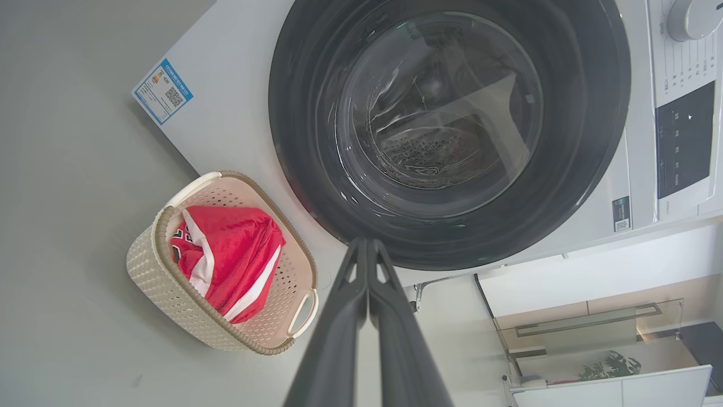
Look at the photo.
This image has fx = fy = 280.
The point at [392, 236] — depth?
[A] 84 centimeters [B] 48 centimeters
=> [B]
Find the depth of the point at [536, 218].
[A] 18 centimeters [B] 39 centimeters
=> [B]
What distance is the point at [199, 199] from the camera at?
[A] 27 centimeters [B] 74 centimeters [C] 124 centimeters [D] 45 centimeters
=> [D]
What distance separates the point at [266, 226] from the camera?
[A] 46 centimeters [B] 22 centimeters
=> [A]
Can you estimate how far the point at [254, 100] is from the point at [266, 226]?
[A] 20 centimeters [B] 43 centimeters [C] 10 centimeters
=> [A]
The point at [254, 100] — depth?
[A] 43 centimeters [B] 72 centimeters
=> [A]
